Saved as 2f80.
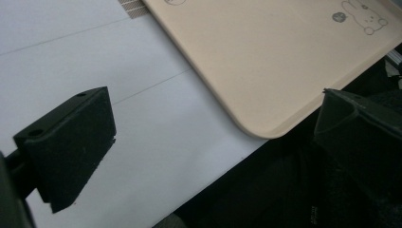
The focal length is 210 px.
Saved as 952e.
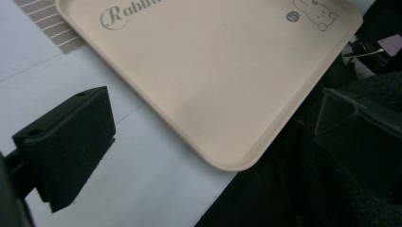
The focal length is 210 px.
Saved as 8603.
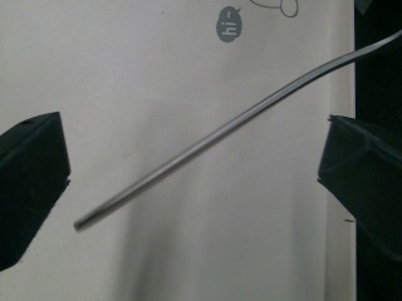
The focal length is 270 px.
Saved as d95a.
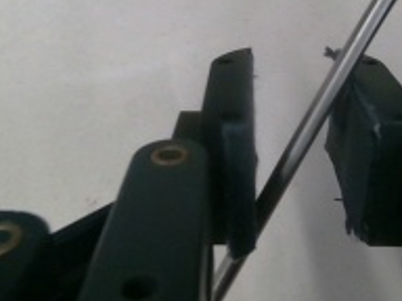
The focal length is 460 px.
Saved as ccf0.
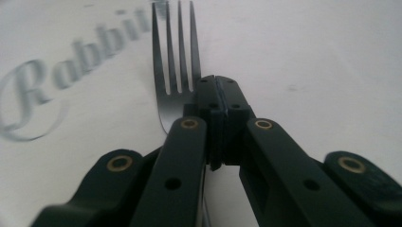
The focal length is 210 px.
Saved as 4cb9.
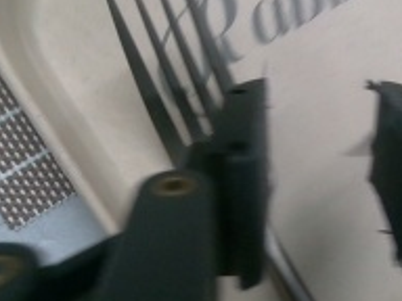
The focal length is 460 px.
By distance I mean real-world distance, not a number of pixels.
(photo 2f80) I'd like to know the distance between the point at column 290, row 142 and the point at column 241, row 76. Looks like 4.5in.
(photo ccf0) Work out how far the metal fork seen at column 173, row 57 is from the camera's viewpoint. Depth: 4.2in.
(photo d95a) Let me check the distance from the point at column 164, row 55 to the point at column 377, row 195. 3.8in or so.
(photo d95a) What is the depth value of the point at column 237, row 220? About 3.5in.
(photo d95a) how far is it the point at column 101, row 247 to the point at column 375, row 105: Best guess: 2.2in.
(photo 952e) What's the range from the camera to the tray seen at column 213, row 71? That's 8.9in.
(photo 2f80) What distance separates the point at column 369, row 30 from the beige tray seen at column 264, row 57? Estimated: 8.1in.
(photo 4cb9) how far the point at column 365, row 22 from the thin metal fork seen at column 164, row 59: Approximately 2.3in.
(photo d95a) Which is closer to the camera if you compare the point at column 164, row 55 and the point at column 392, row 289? The point at column 392, row 289 is nearer.
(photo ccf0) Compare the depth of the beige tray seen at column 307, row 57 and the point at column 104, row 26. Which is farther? Looks like the beige tray seen at column 307, row 57.
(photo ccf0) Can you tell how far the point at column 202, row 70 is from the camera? I'd say 4.3in.
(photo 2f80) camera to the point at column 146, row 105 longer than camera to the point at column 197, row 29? No.
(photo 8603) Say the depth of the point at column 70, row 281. That's 5.5in.
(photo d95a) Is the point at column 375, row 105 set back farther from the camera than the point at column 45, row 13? No.
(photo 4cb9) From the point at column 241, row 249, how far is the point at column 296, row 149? About 1.9in, straight-line.
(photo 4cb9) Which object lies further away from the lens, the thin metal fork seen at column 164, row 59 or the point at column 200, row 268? The thin metal fork seen at column 164, row 59 lies farther out.
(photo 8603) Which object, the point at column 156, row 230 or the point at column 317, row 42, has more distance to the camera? The point at column 317, row 42 sits farther back.
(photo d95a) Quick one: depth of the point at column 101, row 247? Its depth is about 2.5in.
